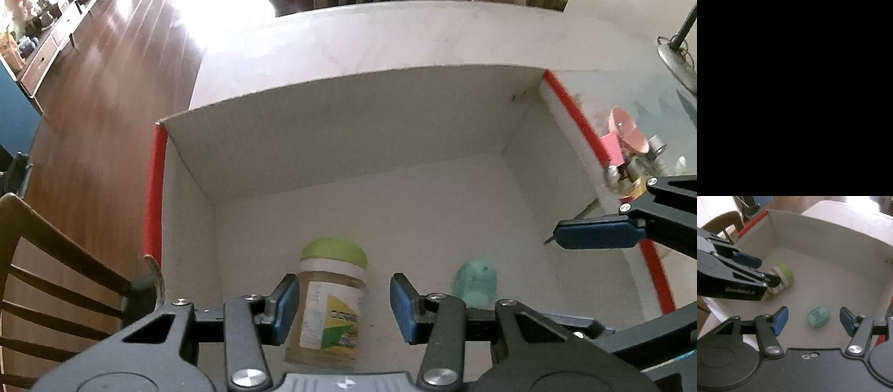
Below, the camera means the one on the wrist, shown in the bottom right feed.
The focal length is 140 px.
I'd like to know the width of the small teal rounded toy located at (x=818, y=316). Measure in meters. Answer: 0.040 m
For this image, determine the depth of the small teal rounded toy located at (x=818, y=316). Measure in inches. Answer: 8.8 in
